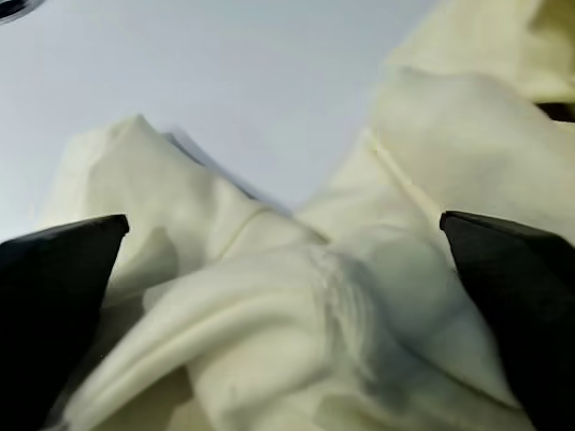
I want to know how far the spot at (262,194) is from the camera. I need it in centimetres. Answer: 14.1 centimeters.
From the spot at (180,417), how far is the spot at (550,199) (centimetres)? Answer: 11.6 centimeters.
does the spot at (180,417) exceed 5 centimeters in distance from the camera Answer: Yep.
